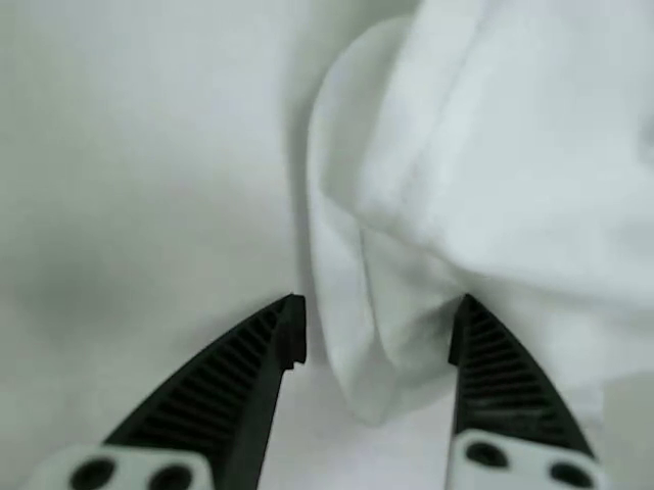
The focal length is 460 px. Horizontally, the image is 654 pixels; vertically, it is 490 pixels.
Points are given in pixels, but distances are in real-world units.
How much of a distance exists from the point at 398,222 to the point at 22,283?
0.338 ft

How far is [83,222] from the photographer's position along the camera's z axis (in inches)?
4.77

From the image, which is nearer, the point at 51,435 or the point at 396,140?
the point at 396,140

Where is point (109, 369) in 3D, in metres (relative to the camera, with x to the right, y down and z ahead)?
(-0.063, 0.036, 0.136)

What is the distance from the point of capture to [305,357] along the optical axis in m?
0.128

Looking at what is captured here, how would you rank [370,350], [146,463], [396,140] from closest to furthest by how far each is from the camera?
[146,463] → [396,140] → [370,350]

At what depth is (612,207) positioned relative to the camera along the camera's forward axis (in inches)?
4.55

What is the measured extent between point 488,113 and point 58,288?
0.121 meters

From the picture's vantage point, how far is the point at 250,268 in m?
0.125

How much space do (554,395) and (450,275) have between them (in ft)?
0.139

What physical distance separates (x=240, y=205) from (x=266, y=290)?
25 millimetres

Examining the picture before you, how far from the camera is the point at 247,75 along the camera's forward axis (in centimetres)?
10.9

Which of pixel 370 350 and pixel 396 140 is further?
pixel 370 350

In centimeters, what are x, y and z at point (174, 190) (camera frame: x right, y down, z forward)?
(-3.9, -1.4, 11.8)

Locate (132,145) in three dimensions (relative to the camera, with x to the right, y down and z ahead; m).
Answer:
(-0.048, -0.025, 0.114)

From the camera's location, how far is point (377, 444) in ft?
0.473

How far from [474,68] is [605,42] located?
0.030m

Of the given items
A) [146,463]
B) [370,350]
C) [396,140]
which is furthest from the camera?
[370,350]

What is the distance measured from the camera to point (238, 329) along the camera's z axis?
0.112 m

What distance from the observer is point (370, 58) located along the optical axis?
0.107 m

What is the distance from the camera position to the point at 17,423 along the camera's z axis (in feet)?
0.470

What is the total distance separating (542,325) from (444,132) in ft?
0.199
